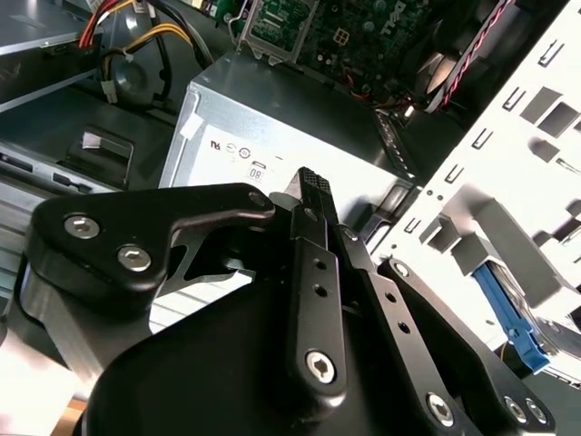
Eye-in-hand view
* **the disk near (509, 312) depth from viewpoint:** 13 in
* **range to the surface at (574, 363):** 12 in
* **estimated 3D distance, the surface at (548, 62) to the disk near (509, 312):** 10 in
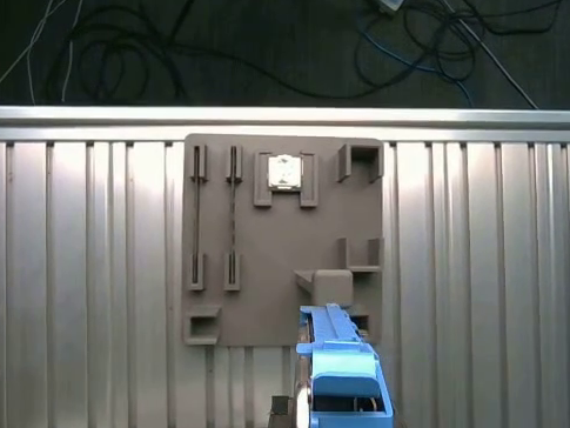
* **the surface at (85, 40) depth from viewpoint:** 51 in
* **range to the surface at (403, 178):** 20 in
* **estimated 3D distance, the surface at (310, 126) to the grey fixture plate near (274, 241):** 5 in
